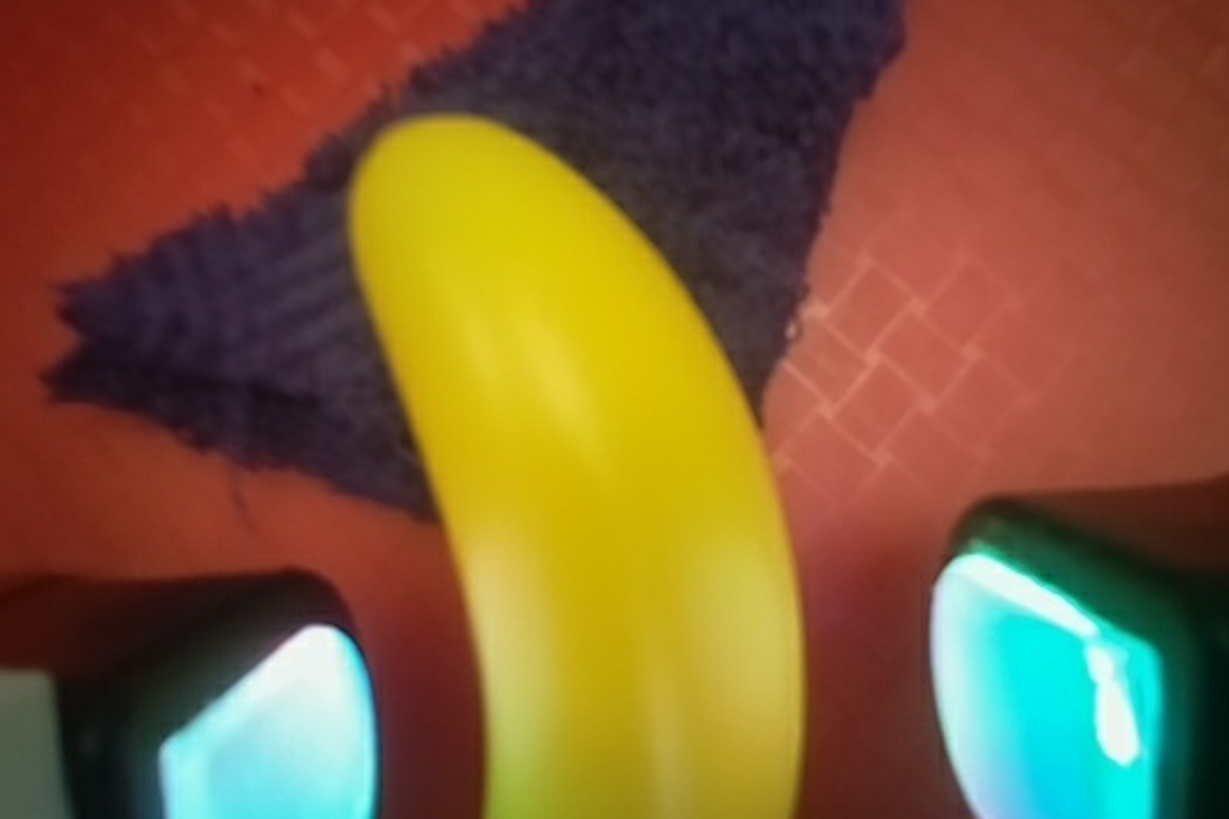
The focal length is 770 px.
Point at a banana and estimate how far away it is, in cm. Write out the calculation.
Pixel: (594, 518)
Endpoints: (445, 531), (769, 470)
Apparent size = √((769 − 445)² + (531 − 470)²) = 330 px
True size ≈ 2.5 cm
Depth = focal length × true size / apparent size = 770 × 2.5 / 330 = 5.8 cm
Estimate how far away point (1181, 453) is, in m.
0.084
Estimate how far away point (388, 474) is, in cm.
7.9
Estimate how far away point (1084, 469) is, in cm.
8.5
